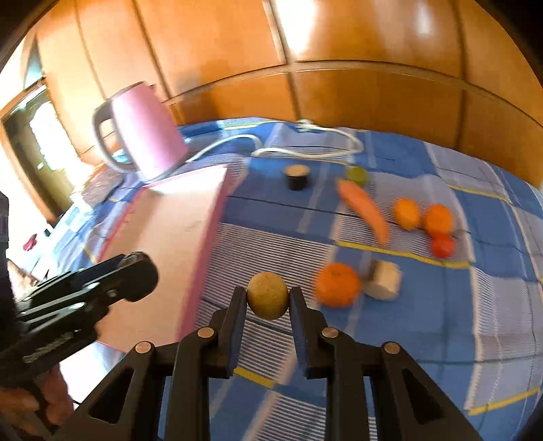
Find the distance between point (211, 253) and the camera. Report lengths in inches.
9.3 inches
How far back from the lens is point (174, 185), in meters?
0.351 meters
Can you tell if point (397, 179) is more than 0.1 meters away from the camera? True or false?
True
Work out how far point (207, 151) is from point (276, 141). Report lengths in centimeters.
16.6 centimeters
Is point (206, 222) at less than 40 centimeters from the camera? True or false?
True
